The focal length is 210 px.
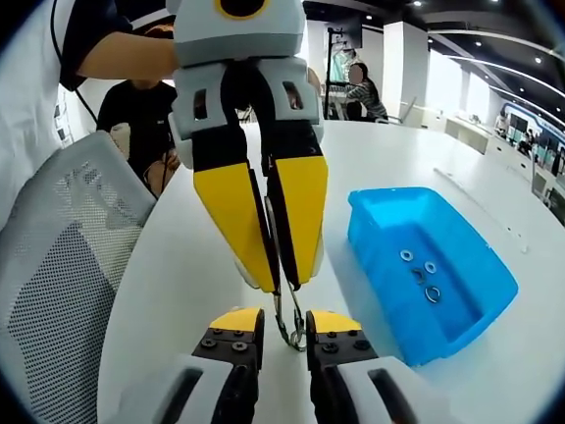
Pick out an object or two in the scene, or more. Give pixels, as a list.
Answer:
- tweezers [293,335]

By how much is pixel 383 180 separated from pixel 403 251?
178mm

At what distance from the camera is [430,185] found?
323mm

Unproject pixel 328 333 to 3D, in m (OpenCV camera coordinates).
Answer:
(0.020, 0.053, 0.078)

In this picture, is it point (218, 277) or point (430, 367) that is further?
point (218, 277)

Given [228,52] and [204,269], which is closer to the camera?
[228,52]

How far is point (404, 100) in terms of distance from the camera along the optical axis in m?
3.051

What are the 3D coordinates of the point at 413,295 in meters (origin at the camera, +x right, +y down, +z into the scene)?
(0.085, 0.054, 0.108)

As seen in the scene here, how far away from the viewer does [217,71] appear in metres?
0.096

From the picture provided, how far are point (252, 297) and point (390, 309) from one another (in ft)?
0.375

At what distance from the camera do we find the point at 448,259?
0.564ft

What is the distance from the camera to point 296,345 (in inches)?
4.98

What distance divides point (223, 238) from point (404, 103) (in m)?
4.254

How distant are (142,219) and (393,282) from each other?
0.331 meters

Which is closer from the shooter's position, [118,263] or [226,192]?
[226,192]

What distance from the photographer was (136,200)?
0.264 meters

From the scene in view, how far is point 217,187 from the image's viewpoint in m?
0.072

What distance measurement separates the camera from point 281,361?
118 millimetres
